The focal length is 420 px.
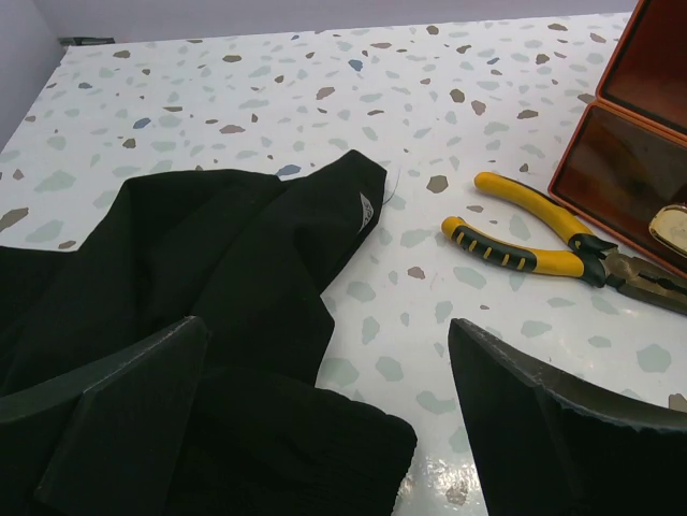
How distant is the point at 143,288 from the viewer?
8.63 inches

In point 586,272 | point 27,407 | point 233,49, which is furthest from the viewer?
point 233,49

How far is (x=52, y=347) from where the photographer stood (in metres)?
0.19

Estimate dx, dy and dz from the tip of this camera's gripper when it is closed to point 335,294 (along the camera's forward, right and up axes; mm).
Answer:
(99, -1, 5)

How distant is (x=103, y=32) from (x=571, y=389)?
1.853ft

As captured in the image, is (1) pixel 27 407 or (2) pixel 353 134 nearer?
(1) pixel 27 407

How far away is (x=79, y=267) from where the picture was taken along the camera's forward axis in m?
0.21

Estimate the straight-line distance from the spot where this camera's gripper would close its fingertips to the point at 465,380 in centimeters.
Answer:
4.9

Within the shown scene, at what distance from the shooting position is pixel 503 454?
100 millimetres

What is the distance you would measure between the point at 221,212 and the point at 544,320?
0.630 feet

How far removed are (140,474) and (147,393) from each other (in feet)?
0.06

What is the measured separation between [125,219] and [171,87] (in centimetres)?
21.4

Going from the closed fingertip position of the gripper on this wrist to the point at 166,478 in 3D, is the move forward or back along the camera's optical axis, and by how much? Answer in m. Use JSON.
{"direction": "back", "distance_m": 0.031}

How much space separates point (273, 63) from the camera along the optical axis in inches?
15.78

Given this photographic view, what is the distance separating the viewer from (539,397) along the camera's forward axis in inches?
3.27

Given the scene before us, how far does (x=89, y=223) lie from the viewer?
0.940ft

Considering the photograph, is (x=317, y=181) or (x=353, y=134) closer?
(x=317, y=181)

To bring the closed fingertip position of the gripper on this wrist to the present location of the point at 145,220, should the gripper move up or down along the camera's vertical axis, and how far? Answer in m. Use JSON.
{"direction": "up", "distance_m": 0.047}

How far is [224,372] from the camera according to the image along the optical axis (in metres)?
0.17

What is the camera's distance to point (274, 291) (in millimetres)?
197

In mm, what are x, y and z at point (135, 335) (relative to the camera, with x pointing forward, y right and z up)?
(202, -104, -36)

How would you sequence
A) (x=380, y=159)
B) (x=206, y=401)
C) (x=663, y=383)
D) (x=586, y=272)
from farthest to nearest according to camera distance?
1. (x=380, y=159)
2. (x=586, y=272)
3. (x=663, y=383)
4. (x=206, y=401)

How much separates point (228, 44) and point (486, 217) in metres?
0.33

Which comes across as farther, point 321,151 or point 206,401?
point 321,151

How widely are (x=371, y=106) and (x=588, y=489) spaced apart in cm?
33.5

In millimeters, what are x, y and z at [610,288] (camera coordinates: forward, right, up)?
(243, 153, -16)

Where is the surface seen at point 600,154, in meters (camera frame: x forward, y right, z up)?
(0.242, 0.146, 0.062)
